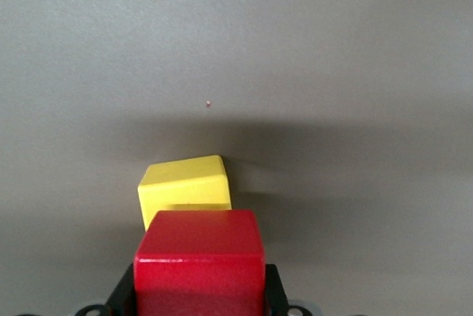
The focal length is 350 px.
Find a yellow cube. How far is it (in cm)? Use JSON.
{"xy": [185, 187], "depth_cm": 18.9}
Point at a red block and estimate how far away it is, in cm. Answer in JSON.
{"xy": [200, 277], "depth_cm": 13.8}
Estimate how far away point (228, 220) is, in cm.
17.3
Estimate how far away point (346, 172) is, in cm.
25.8
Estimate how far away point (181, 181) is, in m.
0.190
